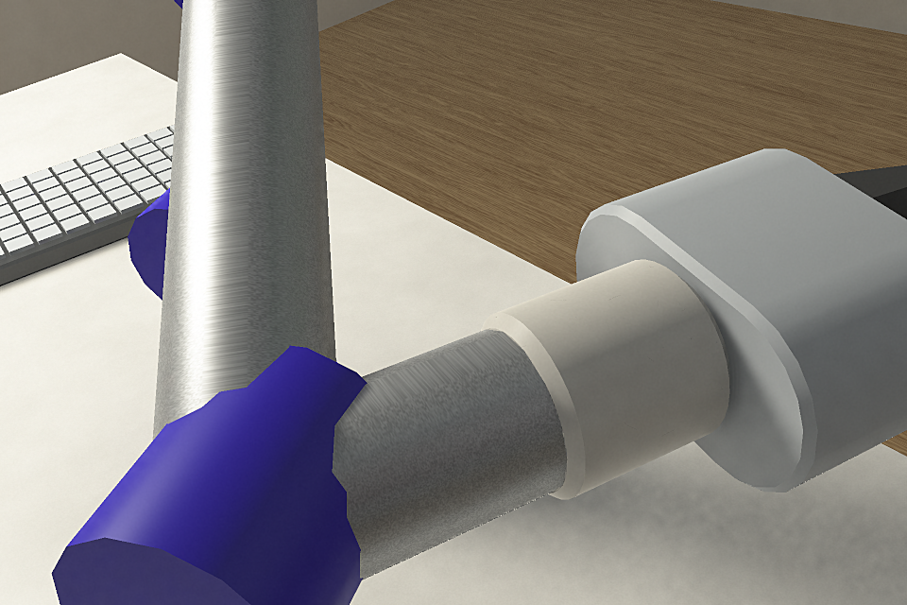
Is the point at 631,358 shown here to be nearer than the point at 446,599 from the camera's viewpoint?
Yes

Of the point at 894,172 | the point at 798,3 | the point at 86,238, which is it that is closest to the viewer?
the point at 894,172

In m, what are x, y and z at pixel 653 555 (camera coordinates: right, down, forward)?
(0.082, 0.104, 0.415)

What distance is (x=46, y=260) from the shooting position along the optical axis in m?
0.665

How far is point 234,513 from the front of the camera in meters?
0.192

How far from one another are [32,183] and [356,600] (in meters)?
0.475

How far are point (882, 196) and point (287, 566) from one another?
20.7cm

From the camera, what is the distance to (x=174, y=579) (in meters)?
0.187

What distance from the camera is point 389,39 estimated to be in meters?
3.563

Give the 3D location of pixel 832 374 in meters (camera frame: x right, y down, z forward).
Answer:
(0.086, 0.016, 0.228)

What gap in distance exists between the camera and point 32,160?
817 millimetres

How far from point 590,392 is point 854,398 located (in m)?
0.061

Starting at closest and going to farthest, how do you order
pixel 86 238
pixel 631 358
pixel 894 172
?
pixel 631 358, pixel 894 172, pixel 86 238

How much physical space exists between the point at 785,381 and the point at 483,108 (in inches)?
111.14

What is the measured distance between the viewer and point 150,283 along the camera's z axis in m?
0.439

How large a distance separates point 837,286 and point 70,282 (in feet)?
1.751

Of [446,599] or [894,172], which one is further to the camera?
[446,599]

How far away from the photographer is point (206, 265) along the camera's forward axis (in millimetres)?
239

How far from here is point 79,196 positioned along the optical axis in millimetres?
714

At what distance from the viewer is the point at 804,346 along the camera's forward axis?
0.228 meters

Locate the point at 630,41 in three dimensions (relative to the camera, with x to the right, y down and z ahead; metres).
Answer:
(0.579, -0.854, 3.285)

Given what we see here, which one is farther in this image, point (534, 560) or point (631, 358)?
point (534, 560)
